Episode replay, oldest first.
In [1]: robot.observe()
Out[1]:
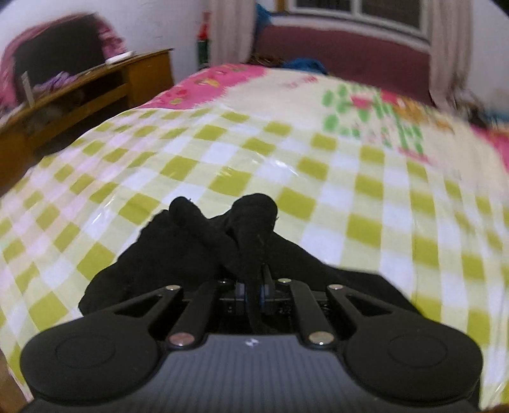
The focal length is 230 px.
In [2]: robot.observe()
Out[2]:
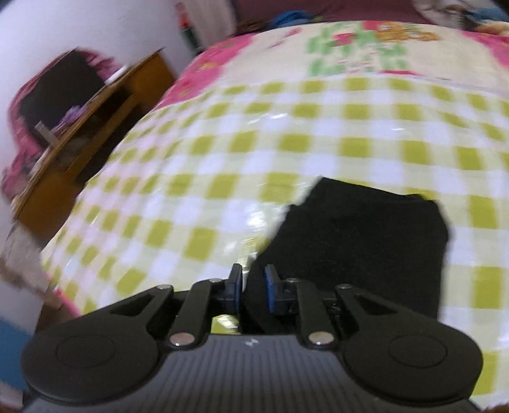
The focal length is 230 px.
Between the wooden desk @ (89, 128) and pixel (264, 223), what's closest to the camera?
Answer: pixel (264, 223)
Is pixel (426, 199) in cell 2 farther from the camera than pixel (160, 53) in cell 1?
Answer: nope
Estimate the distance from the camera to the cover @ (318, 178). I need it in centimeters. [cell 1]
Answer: 38.3
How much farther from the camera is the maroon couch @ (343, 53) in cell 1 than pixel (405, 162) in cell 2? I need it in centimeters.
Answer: 122.1
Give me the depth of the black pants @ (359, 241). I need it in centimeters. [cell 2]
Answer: 26.2
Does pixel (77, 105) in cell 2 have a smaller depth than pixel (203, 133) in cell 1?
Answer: nope
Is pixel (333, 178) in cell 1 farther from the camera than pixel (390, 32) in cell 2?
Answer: nope
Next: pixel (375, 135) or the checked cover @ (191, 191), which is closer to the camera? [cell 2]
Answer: pixel (375, 135)
